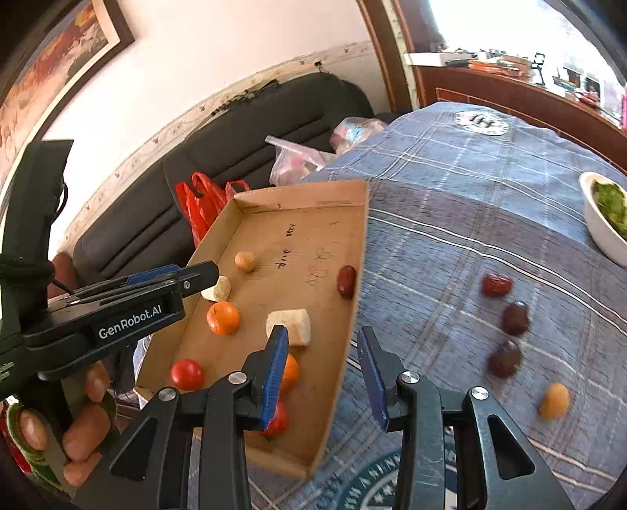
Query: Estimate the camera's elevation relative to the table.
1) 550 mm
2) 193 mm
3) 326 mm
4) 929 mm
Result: 2)
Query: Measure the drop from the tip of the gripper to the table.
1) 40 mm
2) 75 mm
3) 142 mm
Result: 2)
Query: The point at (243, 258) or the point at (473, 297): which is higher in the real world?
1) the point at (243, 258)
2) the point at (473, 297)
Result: 1)
